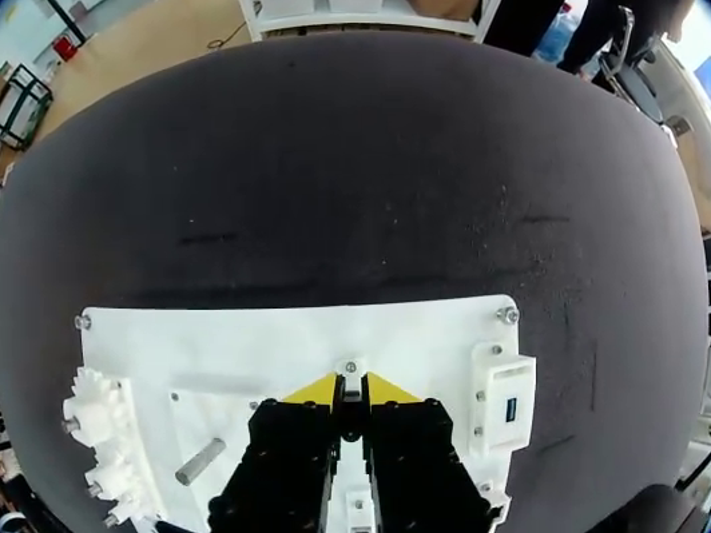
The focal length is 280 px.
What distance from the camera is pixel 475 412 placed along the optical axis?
12.1 cm

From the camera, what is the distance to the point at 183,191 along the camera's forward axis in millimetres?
154

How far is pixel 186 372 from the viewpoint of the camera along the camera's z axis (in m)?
0.130

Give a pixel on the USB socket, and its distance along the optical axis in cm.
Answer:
(509, 413), 10.8 cm

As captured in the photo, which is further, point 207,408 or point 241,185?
point 241,185

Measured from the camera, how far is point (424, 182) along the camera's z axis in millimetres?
156

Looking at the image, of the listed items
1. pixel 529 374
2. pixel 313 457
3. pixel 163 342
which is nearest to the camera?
pixel 313 457

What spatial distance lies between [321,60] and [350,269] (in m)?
0.161

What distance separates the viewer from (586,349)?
141 millimetres

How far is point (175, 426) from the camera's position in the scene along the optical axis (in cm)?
12.0

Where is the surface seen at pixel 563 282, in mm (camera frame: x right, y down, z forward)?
(135, 9, 148)

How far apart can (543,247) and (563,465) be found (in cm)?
16.6

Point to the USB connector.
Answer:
(350, 416)

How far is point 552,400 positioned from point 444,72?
0.246 meters

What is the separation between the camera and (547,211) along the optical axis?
6.11 inches

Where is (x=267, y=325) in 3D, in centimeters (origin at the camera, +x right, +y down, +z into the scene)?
(-4.4, 2.9, 13.5)

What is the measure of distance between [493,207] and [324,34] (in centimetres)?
19.7

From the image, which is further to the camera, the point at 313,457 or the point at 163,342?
the point at 163,342

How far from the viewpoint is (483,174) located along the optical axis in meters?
0.158
